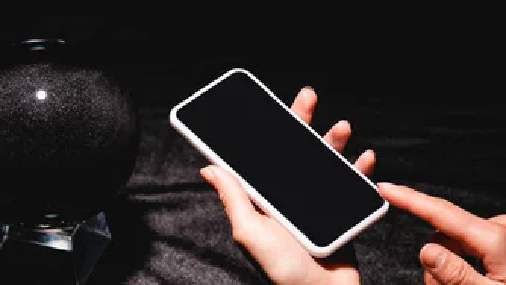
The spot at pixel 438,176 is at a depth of 82.3 centimetres.
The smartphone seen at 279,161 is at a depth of 60.3 centimetres.
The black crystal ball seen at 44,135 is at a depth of 58.5 centimetres.
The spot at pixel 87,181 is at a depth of 60.9 centimetres.
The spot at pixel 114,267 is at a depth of 71.2 centimetres.
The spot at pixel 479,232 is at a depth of 55.2 centimetres.
